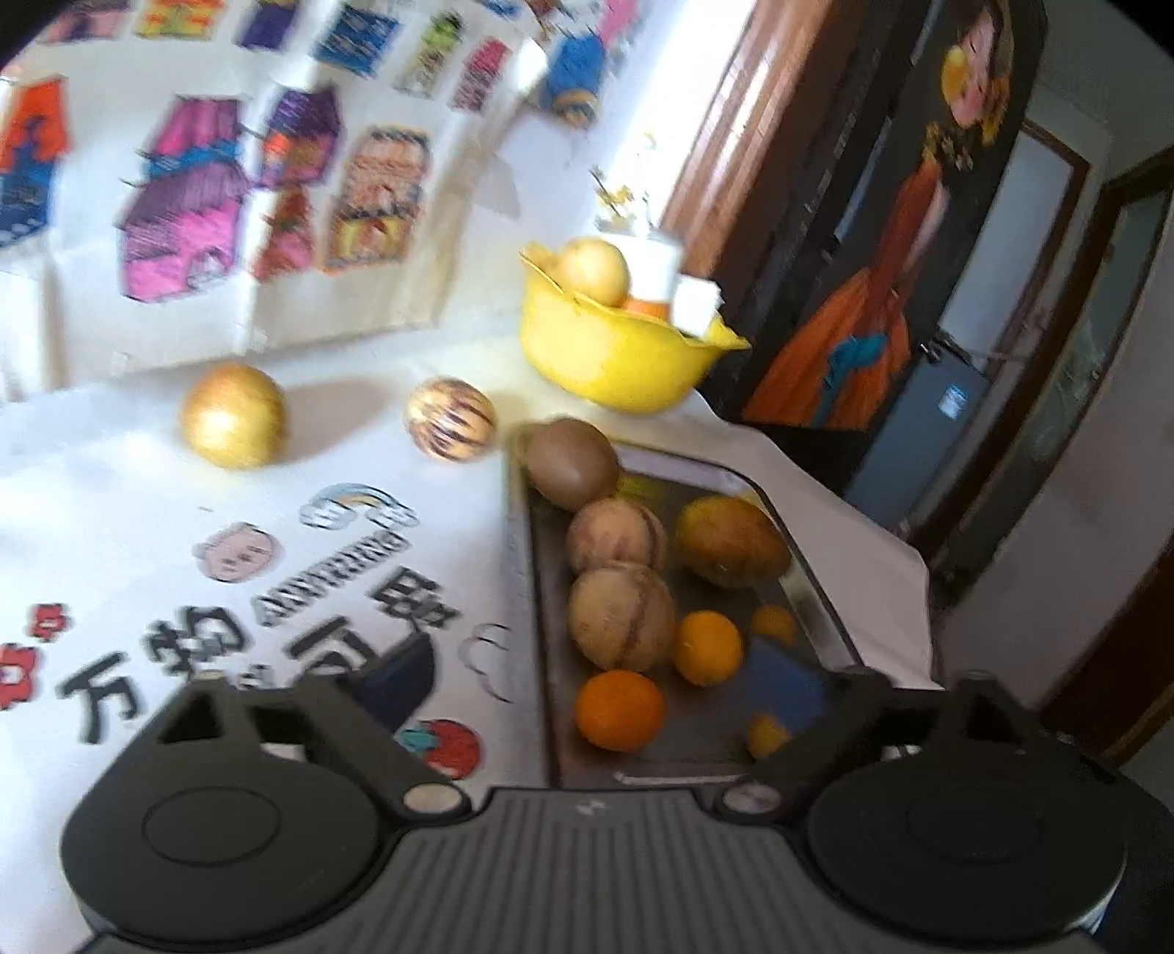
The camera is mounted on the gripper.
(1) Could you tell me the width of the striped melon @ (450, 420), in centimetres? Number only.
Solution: 5.5
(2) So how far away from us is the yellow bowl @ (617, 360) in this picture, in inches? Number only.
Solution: 16.4
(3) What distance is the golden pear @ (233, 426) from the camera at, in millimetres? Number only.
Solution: 218
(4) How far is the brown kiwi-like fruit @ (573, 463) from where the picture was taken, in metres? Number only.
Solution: 0.307
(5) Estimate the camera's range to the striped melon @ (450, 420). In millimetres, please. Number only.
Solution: 294
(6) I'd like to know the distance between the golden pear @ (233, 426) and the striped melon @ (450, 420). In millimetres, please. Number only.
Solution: 120
